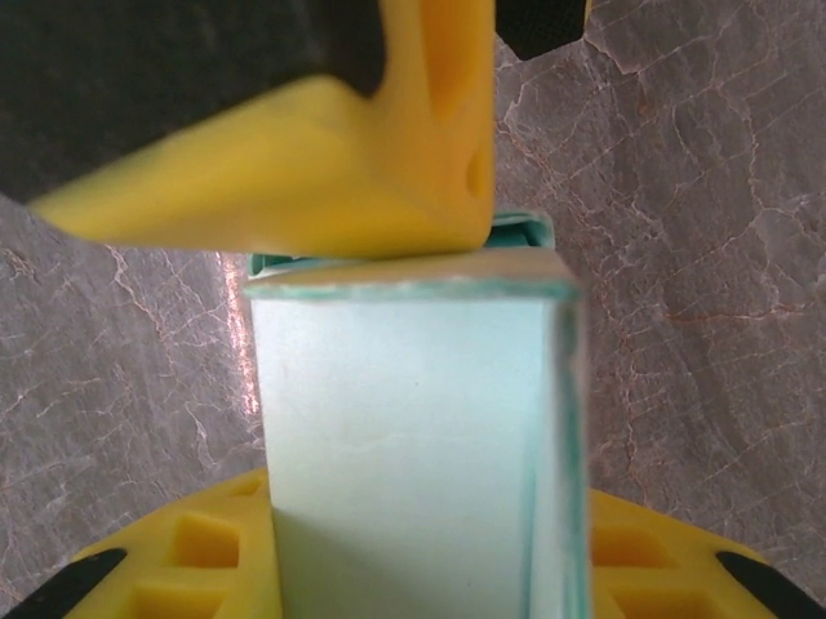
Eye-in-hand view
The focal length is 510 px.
vertical distance from gripper axis to the box near <400, 387> (gripper frame) (m)?
Answer: up 0.038 m
What's the range from the camera to the box near <400, 387> (m)?
Answer: 0.059 m
